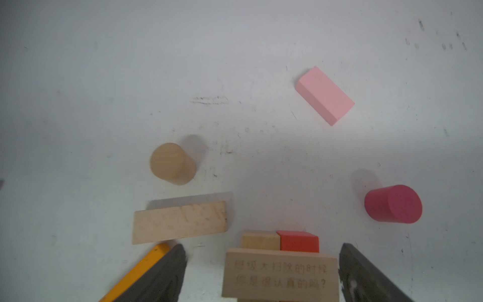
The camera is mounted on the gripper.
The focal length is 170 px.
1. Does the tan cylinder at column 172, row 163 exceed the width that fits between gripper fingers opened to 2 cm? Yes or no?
yes
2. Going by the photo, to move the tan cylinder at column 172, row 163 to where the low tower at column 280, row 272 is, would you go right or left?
right
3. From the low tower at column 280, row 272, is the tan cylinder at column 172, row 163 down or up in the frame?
up
